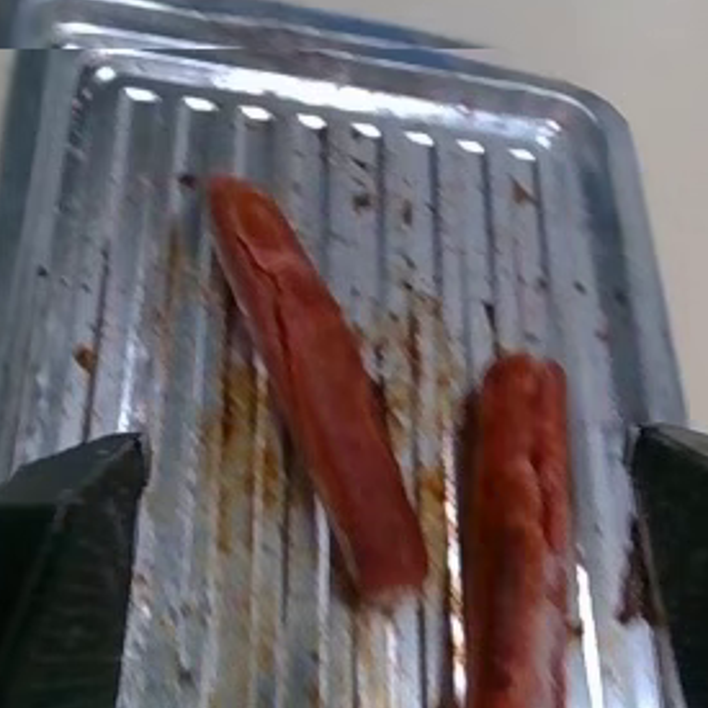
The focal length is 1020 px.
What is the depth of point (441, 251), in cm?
22.2
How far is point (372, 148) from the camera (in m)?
0.230
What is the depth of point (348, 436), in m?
0.184
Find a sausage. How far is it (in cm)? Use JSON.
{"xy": [294, 320], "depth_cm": 19.1}
